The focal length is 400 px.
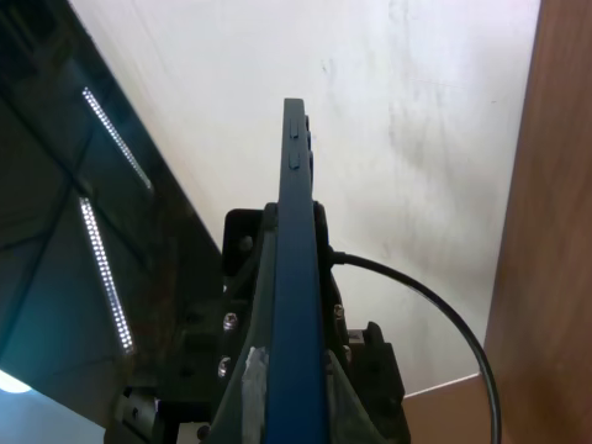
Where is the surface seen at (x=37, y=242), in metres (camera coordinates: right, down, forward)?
(-1.224, 0.097, 1.917)

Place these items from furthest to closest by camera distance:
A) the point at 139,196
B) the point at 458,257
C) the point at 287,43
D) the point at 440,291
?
the point at 139,196, the point at 440,291, the point at 458,257, the point at 287,43

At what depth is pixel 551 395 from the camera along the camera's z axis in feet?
1.88

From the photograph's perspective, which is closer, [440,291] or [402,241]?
[402,241]

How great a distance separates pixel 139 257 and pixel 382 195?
204.7 cm

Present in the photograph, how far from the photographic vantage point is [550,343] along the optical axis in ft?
1.74

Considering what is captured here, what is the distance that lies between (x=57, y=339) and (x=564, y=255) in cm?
222.2

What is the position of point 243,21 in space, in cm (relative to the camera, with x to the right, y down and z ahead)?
(-4.3, -16.4, 32.8)

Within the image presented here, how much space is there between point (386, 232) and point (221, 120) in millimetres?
268

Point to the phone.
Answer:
[295, 259]

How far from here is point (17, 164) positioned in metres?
1.81

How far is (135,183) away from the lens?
7.068 ft

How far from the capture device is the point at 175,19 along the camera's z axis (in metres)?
0.32

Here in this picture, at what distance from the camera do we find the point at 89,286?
83.31 inches

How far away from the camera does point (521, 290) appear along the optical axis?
1.889 feet

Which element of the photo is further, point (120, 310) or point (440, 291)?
point (120, 310)

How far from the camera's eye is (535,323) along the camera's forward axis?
1.835ft

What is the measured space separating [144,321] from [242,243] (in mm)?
2372
